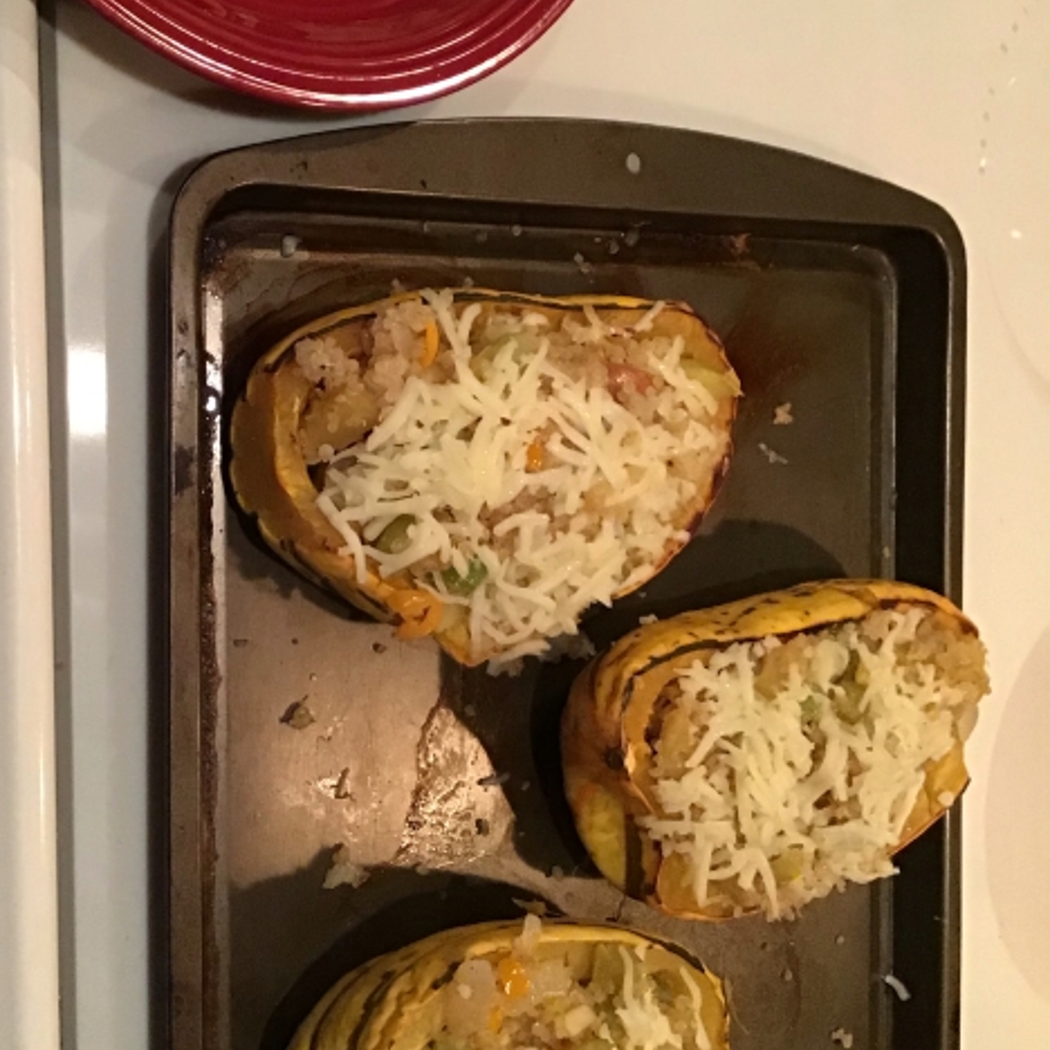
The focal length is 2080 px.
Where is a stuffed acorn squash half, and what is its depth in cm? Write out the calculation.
Pixel: (483, 456)
Opposite edges: (232, 479), (730, 434)
Size in the image = sqrt((730 - 232)**2 + (479 - 434)**2) = 500 px
Physical size ~ 15.0 cm
Distance = focal length * physical size / size in the image = 2080 * 15.0 / 500 = 62.4 cm
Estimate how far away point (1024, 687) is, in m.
0.736
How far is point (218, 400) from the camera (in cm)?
64.0
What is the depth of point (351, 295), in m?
0.652
